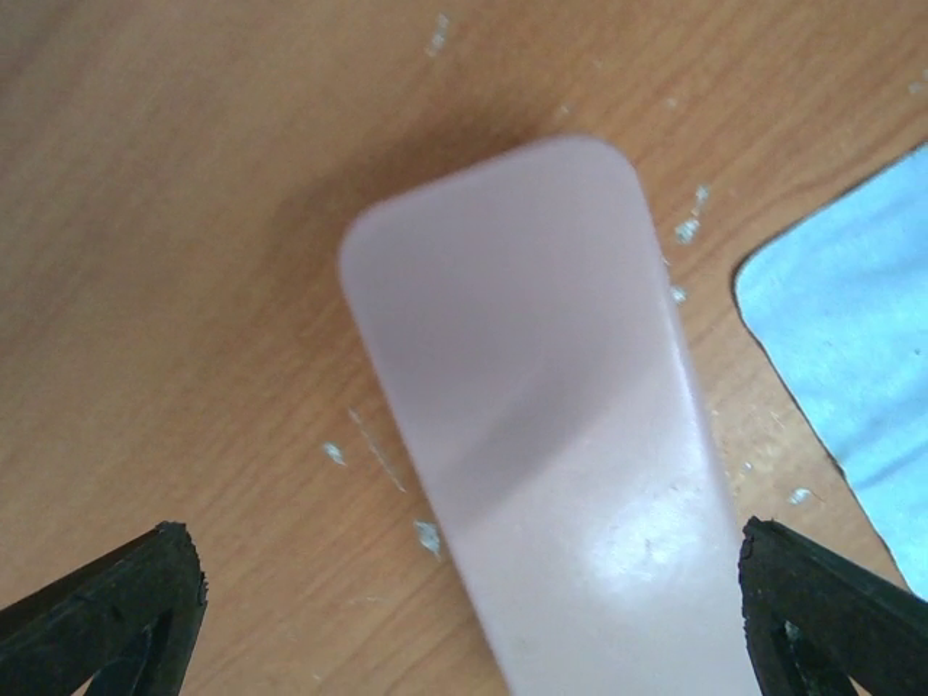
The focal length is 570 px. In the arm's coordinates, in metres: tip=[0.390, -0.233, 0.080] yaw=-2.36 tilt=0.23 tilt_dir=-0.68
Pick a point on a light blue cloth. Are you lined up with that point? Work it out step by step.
Light blue cloth: at (833, 296)
Going straight down, the gripper lands at: (471, 465)
Error right in the picture ≈ 0.095 m
Error up in the picture ≈ 0.036 m
Picture right, in the arm's axes = (cos(yaw), sin(yaw)) = (cos(-2.36), sin(-2.36)) = (-0.710, -0.704)
Picture up, in the arm's axes = (-sin(yaw), cos(yaw)) = (0.704, -0.710)
Move = error right × picture right + error up × picture up = 0.095 × (-0.710, -0.704) + 0.036 × (0.704, -0.710) = (-0.042, -0.092) m
Goal = tip + move = (0.390, -0.233) + (-0.042, -0.092) = (0.348, -0.325) m
Distance to move = √((-0.042)² + (-0.092)²) = 0.101 m
Lined up (within 0.02 m)? 0.101 ≥ 0.02, so no
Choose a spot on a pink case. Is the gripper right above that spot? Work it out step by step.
Pink case: at (508, 289)
Going straight down, the gripper lands at: (471, 465)
Error right in the picture ≈ 0.008 m
Error up in the picture ≈ 0.041 m
Picture right, in the arm's axes = (cos(yaw), sin(yaw)) = (cos(-2.36), sin(-2.36)) = (-0.710, -0.704)
Picture up, in the arm's axes = (-sin(yaw), cos(yaw)) = (0.704, -0.710)
Move = error right × picture right + error up × picture up = 0.008 × (-0.710, -0.704) + 0.041 × (0.704, -0.710) = (0.023, -0.035) m
Goal = tip + move = (0.390, -0.233) + (0.023, -0.035) = (0.413, -0.268) m
Distance to move = √(0.023² + (-0.035)²) = 0.042 m
Lined up (within 0.02 m)? 0.042 ≥ 0.02, so no
